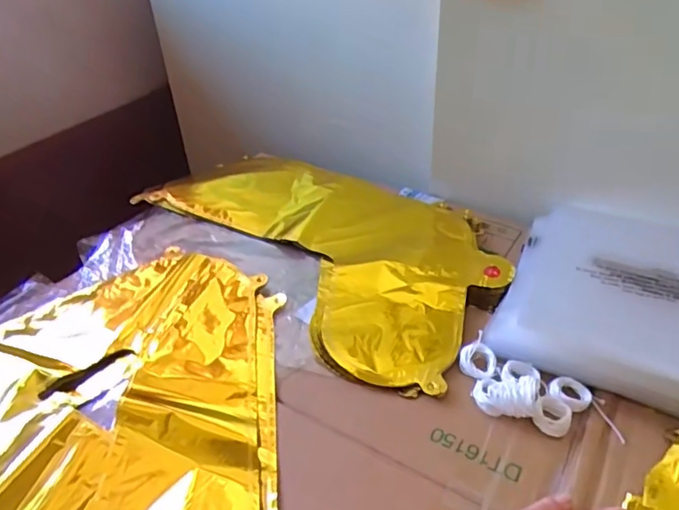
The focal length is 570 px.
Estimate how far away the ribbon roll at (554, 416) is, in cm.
40.2
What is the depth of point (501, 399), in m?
0.40
